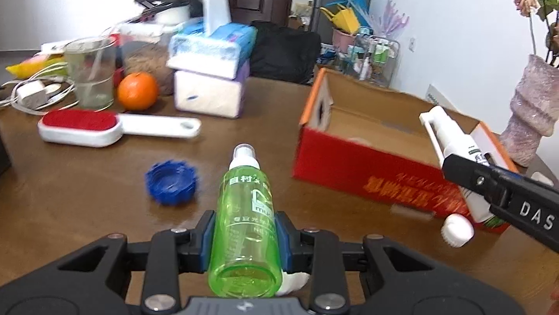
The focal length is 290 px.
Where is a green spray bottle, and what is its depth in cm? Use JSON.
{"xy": [244, 264], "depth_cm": 10.2}
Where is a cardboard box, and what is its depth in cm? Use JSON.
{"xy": [359, 147], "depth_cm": 28.9}
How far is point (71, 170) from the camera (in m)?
0.307
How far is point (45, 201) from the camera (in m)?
0.261
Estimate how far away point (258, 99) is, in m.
0.516
